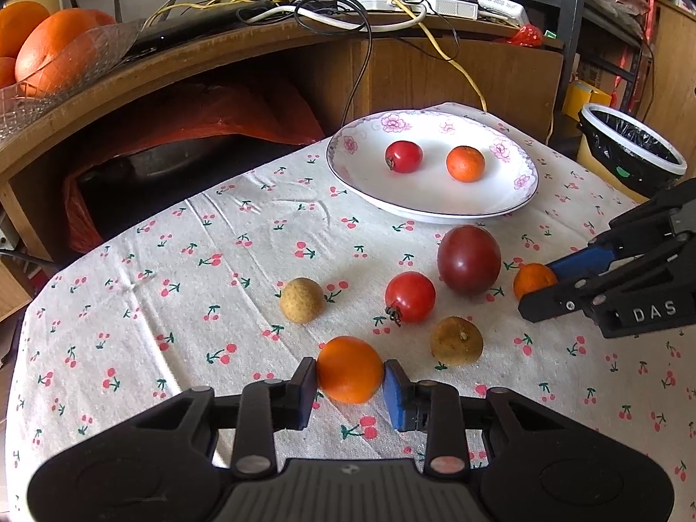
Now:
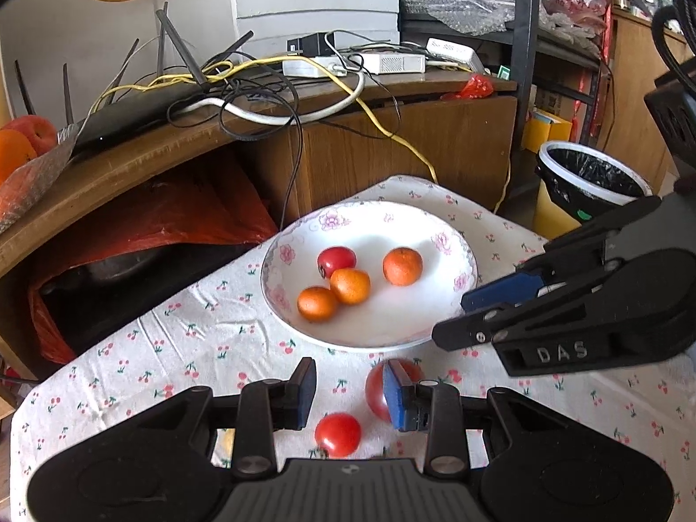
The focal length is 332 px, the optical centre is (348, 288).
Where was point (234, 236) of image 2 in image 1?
[288, 138]
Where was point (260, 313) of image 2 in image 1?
[320, 194]
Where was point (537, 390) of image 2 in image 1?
hidden
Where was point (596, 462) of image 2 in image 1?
on the gripper
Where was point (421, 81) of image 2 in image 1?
[476, 22]
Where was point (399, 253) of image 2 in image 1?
[464, 150]
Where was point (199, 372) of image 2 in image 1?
[253, 241]
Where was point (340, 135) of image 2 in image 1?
[402, 52]
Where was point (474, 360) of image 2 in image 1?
[536, 252]
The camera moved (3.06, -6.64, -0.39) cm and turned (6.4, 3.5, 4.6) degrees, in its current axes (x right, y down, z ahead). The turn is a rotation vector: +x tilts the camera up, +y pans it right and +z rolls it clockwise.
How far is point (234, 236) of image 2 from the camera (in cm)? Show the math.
Match in image 1: (288, 138)
Lens distortion: too large to triangulate
Depth ≈ 37.7 cm
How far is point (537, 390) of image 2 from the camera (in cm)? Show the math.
Match in image 1: hidden, so can't triangulate
Depth ≈ 20.8 cm
